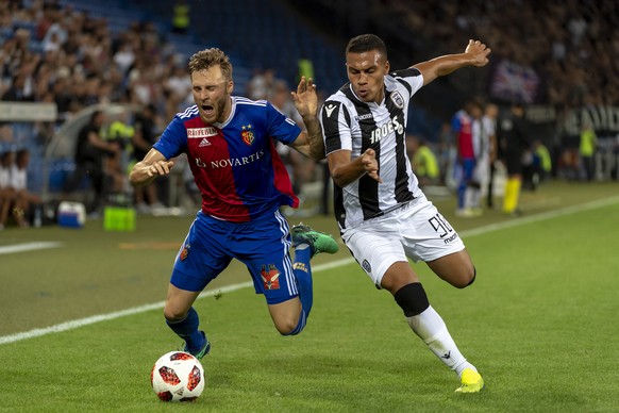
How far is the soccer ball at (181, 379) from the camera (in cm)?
706.6
